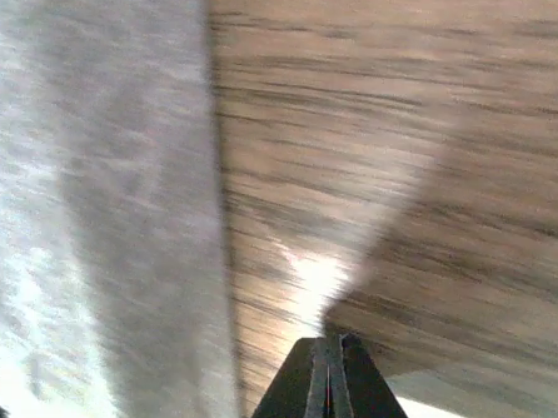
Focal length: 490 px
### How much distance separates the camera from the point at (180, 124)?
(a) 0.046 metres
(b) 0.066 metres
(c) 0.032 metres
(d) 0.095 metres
(d) 0.095 metres

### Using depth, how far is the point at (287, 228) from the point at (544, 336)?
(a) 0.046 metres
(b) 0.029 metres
(a) 0.046 metres

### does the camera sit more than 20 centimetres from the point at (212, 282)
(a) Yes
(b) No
(b) No

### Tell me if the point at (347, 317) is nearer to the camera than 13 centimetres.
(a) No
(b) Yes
(b) Yes

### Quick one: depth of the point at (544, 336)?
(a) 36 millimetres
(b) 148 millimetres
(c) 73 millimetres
(c) 73 millimetres

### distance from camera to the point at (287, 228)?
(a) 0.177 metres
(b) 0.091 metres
(b) 0.091 metres

